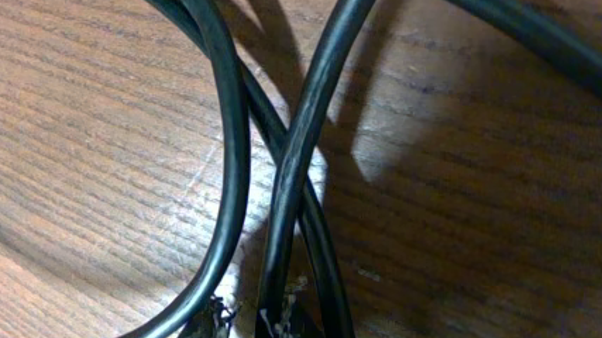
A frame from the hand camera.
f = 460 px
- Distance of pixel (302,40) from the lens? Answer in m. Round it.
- about 0.09 m
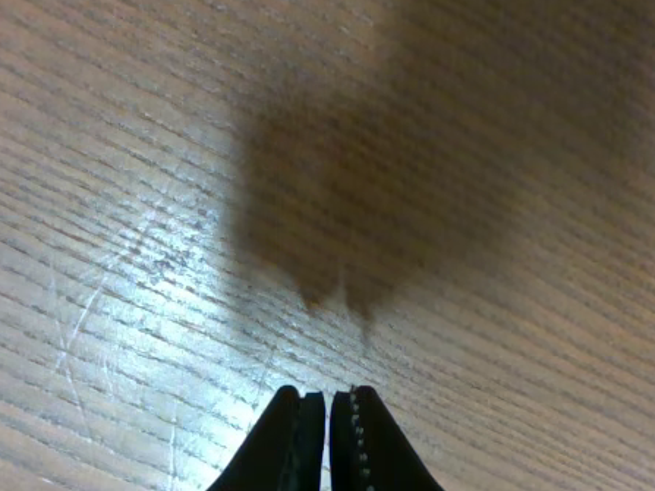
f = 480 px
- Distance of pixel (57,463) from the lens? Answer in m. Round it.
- about 0.13 m
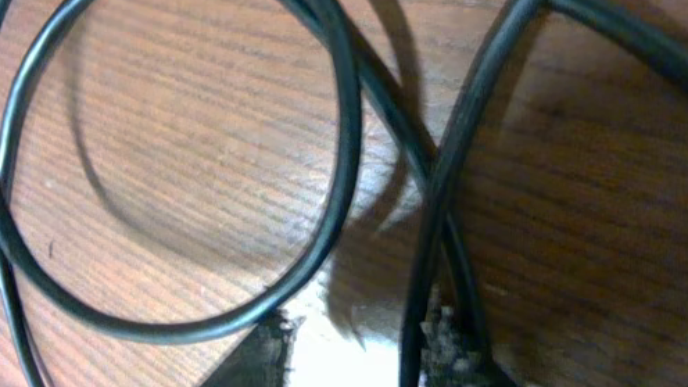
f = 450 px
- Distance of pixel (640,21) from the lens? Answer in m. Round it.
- about 0.07 m
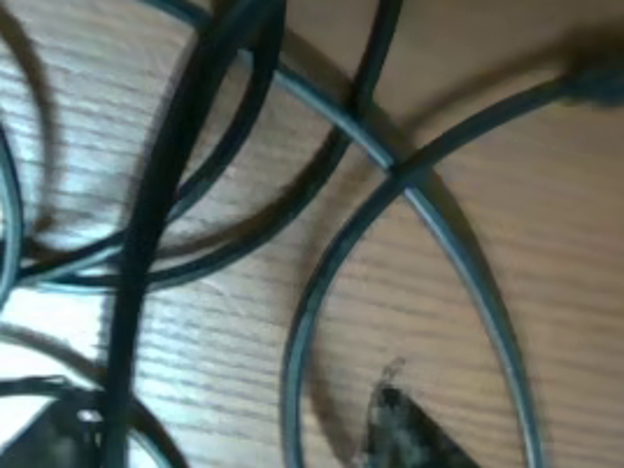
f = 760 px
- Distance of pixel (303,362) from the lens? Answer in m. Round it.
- about 0.18 m
